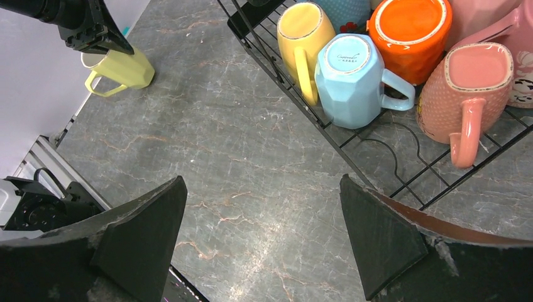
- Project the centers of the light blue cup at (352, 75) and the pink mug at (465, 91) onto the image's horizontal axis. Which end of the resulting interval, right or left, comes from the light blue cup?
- Left.
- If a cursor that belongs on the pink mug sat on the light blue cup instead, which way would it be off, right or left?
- Left.
